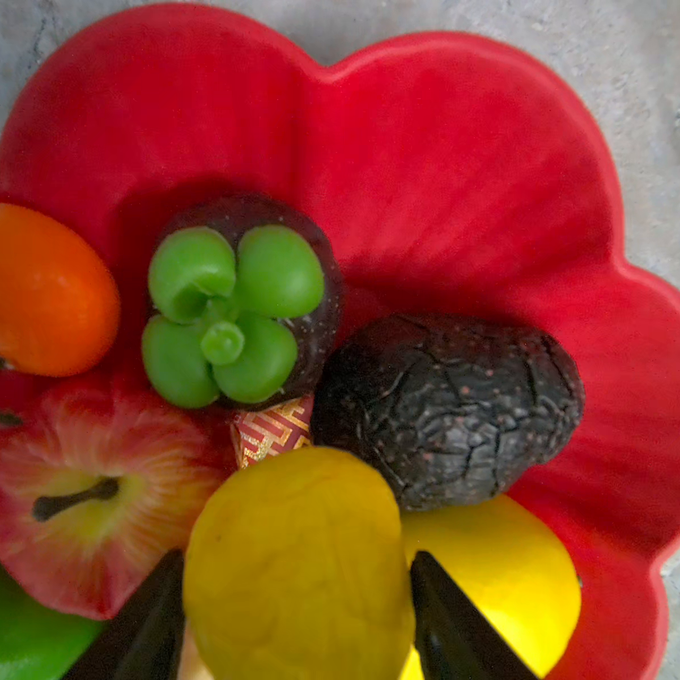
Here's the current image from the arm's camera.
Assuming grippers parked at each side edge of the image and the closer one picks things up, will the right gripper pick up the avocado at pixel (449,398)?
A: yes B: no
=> A
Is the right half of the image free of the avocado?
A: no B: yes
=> A
